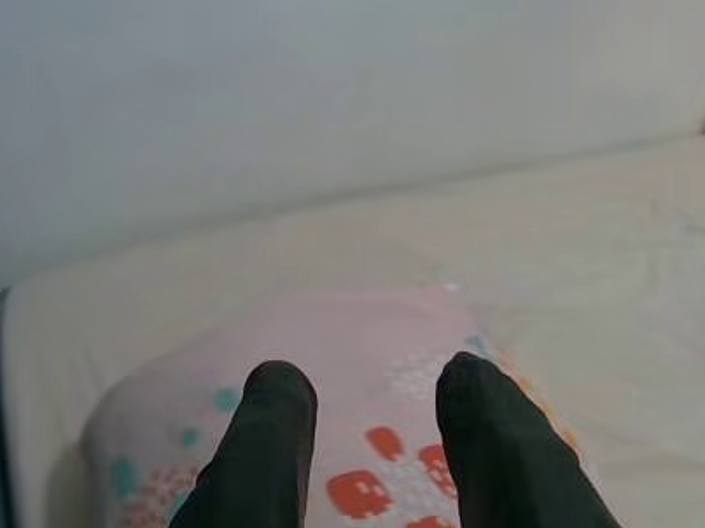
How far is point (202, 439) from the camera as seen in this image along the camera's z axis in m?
0.450

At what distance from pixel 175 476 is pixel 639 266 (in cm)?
65.8

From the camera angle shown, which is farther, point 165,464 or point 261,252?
point 261,252

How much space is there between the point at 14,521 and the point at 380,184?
60.1cm

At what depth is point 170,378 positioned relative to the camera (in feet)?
1.661

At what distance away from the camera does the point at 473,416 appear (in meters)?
0.088

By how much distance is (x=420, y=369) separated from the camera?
0.496 m

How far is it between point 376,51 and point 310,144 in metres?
0.134

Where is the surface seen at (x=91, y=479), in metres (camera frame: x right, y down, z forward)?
(-0.186, 0.154, 0.489)

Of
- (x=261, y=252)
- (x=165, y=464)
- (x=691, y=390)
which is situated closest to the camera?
(x=165, y=464)

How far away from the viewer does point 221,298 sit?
0.804 metres

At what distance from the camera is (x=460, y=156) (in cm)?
100.9

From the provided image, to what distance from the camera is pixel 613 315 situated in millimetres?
814

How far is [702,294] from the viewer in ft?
2.806

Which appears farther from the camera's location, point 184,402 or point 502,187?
point 502,187

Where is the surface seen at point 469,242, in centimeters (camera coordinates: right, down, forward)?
(14.5, -2.6, 91.5)

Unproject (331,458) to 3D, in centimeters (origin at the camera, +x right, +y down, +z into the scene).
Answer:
(-1.3, 11.7, 42.2)

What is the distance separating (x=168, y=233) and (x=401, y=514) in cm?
54.9

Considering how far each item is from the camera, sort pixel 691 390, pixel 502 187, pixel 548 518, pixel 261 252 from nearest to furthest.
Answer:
pixel 548 518, pixel 691 390, pixel 261 252, pixel 502 187

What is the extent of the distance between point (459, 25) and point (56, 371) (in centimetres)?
62.6

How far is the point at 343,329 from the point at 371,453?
0.130 m

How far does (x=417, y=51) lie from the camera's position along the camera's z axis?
2.964 ft

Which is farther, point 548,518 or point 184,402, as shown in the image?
point 184,402
